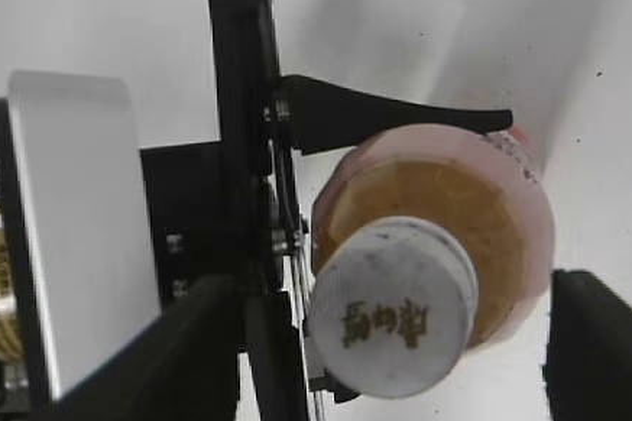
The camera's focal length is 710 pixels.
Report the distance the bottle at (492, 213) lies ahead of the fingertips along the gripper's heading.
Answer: The bottle at (492, 213): 1.9 centimeters.
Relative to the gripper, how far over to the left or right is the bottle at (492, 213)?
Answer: For the bottle at (492, 213): 1.9 centimeters to the right.
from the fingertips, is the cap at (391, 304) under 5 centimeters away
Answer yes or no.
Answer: yes
